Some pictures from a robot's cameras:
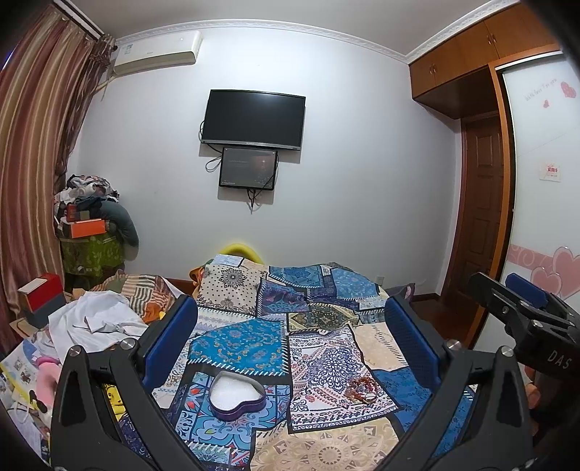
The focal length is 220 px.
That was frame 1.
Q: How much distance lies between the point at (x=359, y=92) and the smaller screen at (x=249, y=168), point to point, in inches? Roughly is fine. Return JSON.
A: {"answer_in": 46}
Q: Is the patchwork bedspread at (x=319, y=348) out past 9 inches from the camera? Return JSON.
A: {"answer": true}
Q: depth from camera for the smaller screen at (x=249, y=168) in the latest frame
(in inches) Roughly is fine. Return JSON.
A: {"answer_in": 59}
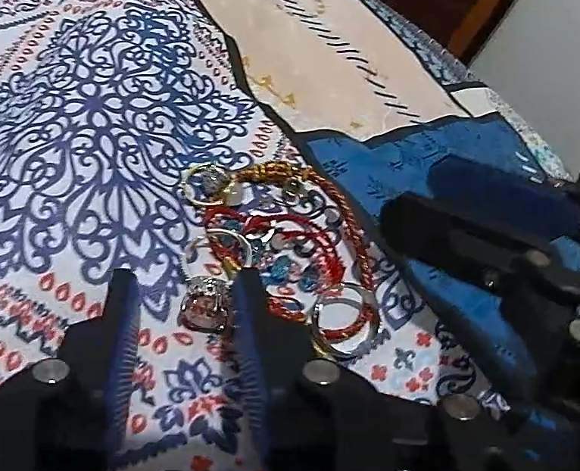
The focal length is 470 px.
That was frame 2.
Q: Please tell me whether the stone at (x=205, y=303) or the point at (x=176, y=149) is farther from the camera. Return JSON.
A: {"answer": "point at (x=176, y=149)"}
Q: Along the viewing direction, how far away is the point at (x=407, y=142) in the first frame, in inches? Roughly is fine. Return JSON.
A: {"answer_in": 67}
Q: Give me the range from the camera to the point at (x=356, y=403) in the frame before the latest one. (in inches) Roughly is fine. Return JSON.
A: {"answer_in": 11}
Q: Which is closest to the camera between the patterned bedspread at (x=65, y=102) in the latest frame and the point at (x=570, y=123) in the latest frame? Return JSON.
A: {"answer": "patterned bedspread at (x=65, y=102) in the latest frame"}
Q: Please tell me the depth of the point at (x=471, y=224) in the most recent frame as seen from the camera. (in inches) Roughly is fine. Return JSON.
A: {"answer_in": 5}
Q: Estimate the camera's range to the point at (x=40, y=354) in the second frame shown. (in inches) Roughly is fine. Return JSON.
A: {"answer_in": 4}
